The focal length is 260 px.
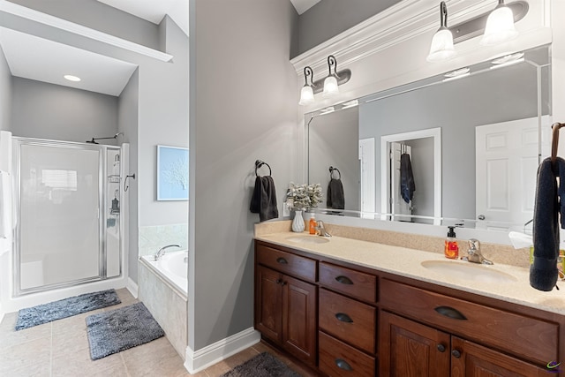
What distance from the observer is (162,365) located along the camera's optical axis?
191 centimetres

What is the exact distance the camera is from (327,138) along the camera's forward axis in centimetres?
238

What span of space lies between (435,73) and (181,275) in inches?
119

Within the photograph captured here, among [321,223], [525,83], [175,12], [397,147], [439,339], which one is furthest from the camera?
[175,12]

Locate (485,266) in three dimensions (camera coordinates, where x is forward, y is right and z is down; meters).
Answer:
(1.38, 1.06, 0.40)

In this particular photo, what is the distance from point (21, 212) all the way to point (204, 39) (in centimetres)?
288

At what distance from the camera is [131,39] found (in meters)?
2.97

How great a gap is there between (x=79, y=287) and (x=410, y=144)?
3.86m

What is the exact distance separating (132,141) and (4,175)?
46.2 inches

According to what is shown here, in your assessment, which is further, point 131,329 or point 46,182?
point 46,182

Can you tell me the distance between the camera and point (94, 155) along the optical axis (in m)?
3.34

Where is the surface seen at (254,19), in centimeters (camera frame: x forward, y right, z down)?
(220, -23, -140)

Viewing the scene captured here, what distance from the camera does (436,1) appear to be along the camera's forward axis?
5.26 ft

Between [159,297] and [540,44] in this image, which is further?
[159,297]

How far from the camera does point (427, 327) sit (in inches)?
46.3

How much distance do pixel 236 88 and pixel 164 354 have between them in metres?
2.13

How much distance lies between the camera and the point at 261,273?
2.11m

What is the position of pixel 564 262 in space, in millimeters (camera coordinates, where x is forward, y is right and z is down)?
(1145, 1221, 321)

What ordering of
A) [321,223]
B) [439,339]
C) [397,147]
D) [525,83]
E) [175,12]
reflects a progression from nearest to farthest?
[439,339]
[525,83]
[397,147]
[321,223]
[175,12]

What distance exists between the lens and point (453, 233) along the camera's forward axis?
1558mm

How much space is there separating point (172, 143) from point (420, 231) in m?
2.87

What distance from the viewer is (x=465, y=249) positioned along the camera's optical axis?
5.03 feet

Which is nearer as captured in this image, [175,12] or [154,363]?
[154,363]
